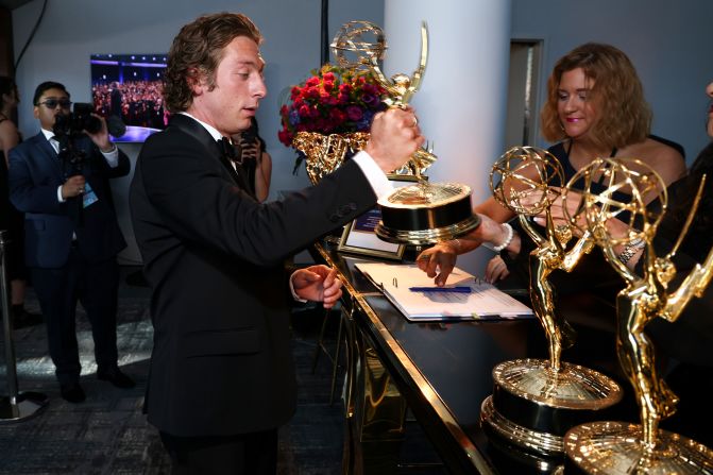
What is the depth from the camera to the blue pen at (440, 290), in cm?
191.8
